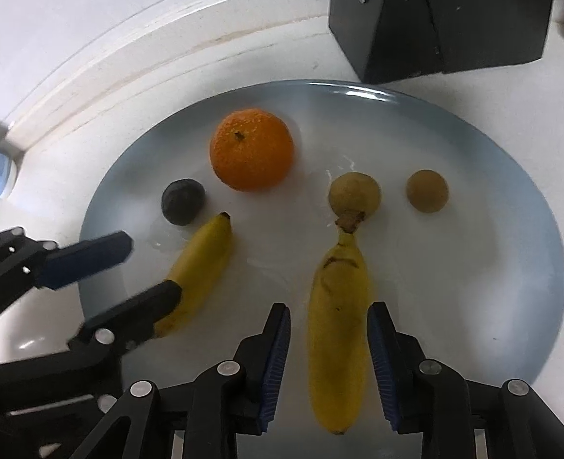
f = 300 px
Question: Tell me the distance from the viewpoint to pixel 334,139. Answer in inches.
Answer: 6.8 in

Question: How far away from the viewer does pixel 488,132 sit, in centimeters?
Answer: 15.9 cm

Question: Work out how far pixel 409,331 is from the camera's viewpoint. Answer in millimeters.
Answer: 139 mm

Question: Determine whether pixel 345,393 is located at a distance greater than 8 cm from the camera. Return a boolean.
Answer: true

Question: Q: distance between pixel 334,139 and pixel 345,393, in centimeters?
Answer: 14.0 cm

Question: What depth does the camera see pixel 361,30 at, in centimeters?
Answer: 15.4 cm

